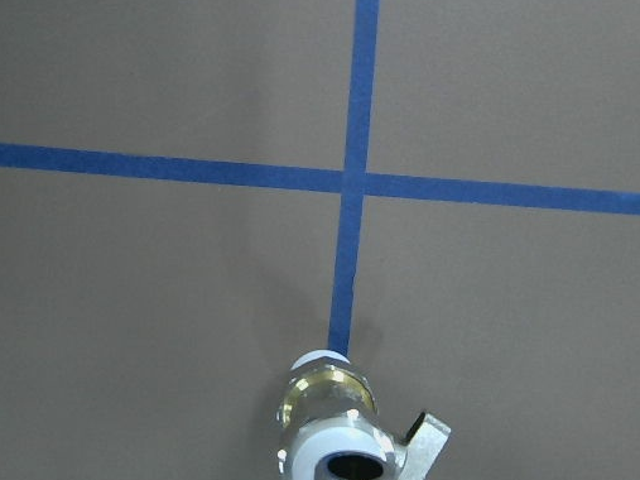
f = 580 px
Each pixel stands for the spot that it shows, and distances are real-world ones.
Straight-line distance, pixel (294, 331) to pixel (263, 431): 0.051 m.
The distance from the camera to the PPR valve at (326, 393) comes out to 0.226 m.
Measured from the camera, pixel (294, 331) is 0.269 m away.
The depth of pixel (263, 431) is 0.275 m.
